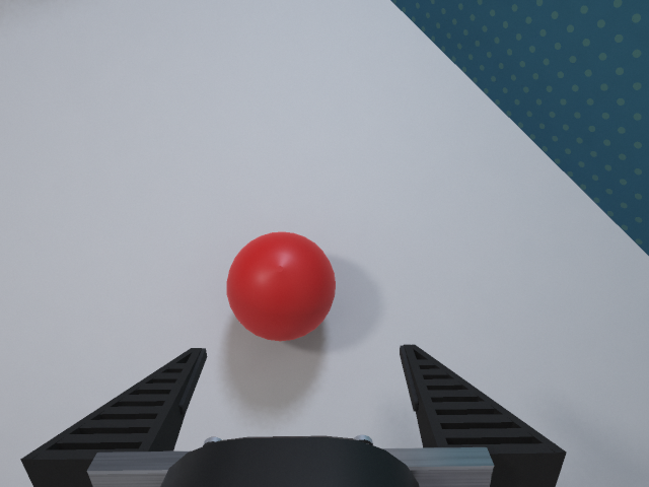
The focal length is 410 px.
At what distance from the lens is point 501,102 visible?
69.1 centimetres

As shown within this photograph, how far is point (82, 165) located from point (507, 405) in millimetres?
349

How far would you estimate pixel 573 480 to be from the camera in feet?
0.845

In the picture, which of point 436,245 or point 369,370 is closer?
point 369,370

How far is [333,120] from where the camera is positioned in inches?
13.64

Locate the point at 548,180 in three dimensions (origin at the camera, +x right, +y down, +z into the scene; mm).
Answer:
(182, -52, 338)

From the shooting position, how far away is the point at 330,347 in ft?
0.912

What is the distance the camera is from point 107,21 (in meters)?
0.370

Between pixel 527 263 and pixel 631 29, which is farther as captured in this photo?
pixel 631 29

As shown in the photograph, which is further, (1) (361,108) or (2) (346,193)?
(1) (361,108)

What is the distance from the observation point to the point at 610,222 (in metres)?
0.327

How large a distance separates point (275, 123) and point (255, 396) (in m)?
0.211

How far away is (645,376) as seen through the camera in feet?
0.933

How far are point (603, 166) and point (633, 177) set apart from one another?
0.040m

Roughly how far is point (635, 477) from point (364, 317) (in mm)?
195

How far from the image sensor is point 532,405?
273 mm

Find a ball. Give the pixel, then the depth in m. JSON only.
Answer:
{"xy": [281, 286], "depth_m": 0.224}

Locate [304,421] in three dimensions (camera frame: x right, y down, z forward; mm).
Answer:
(-12, 112, 260)
